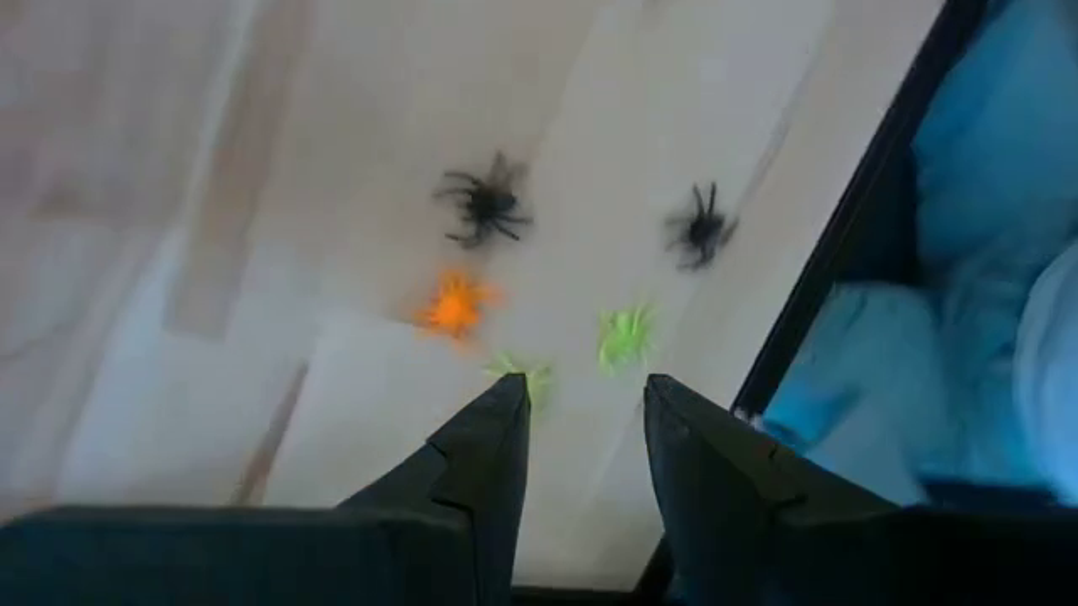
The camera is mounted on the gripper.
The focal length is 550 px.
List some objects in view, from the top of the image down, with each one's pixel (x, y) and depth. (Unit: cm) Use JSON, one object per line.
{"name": "black toy spider", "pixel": [487, 204], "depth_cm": 19.0}
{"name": "black toy spider", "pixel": [703, 233], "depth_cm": 22.8}
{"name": "orange toy spider", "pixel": [457, 307], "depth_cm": 19.9}
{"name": "green toy spider", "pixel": [625, 337], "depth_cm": 23.2}

